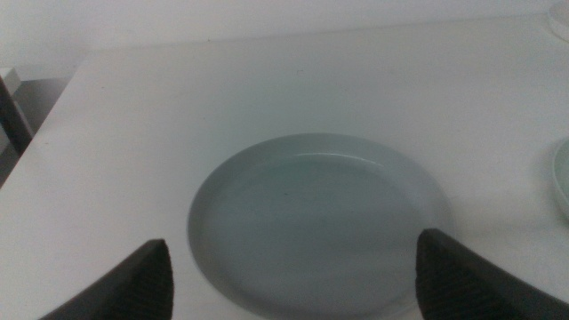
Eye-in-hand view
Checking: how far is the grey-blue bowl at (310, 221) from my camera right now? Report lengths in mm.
306 millimetres

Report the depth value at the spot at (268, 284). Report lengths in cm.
26.4 centimetres

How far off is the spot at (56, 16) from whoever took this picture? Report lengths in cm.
55.8 centimetres

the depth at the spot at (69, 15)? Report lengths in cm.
55.8 centimetres

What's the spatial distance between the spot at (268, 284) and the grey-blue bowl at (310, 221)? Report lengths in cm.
6.3 centimetres

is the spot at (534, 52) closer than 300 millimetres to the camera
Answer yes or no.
no

